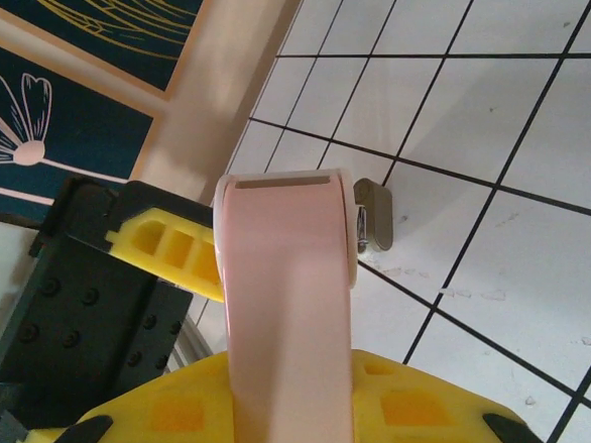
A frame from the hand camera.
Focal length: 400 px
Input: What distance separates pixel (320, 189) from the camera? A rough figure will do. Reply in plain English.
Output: The range from the camera to pixel (320, 189) is 3 inches.
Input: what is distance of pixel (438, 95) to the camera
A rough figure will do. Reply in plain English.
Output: In this image, the depth of pixel (438, 95) is roughly 14 inches.
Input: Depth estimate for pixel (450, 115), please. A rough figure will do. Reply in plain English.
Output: The camera is separated from pixel (450, 115) by 13 inches.
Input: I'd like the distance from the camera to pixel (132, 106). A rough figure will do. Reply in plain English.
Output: The camera sees pixel (132, 106) at a depth of 23 inches.
